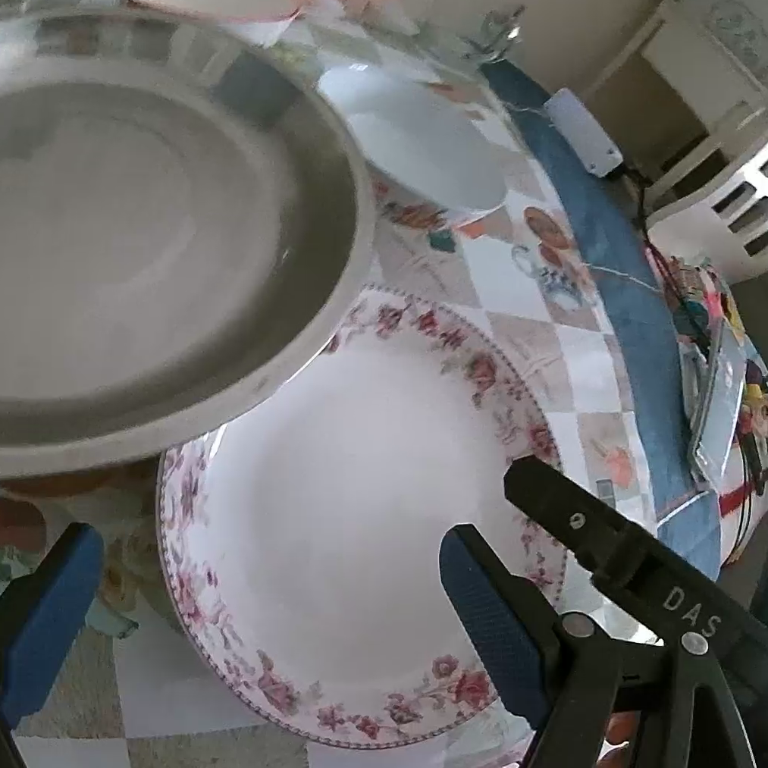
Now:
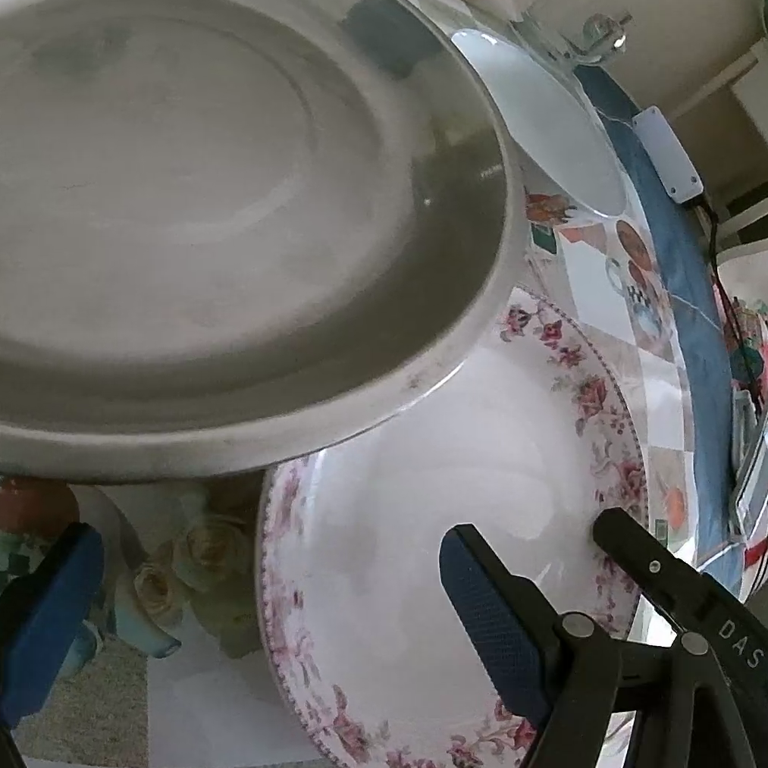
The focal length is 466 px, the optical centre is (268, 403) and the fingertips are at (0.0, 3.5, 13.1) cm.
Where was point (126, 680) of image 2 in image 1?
[97, 660]
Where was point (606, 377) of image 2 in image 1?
[491, 351]
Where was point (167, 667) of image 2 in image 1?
[129, 646]
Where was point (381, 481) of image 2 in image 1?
[286, 475]
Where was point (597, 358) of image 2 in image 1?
[478, 335]
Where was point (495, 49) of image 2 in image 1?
[365, 78]
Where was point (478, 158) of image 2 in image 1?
[339, 188]
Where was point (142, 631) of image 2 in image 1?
[105, 616]
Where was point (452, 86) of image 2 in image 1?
[311, 128]
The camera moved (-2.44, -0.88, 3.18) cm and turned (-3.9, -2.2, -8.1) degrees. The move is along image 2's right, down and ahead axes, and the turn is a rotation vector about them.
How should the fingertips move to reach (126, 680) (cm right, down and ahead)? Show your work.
In image 1: (97, 660)
Lens distortion: large, but it has little effect on this depth
With the camera's turn undone = (97, 660) rotated by (3.9, 2.2, 8.1) degrees = (92, 593)
Parallax in y = 593 - 680 = -87 px
Pixels from centre = 593 - 403 = 190 px
Depth = (focal length * move down - pixels from centre * move ahead) / parallax = (466 * (-0.88) - 190 * 3.18) / (-87) = (-410.08 - 604.2) / (-87) = -1014.28 / (-87) = 11.7 cm
Right of the camera: about -4.2 cm
Down from the camera: about 8.3 cm
Offset = (right, down, depth) - fingertips = (-4.2, 8.3, 11.7) - (0.0, 3.5, 13.1) = (-4.2, 4.8, -1.4) cm
Between the fingers? no
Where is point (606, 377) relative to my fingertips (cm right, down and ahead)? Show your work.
In image 1: (491, 351)
Lens distortion: too large to triangulate
Estimated depth: about 15.8 cm
Right of the camera: about 14.2 cm
Down from the camera: about -1.1 cm
Offset = (right, down, depth) - fingertips = (14.2, -1.1, 15.8) - (0.0, 3.5, 13.1) = (14.2, -4.6, 2.7) cm
Between the fingers? no
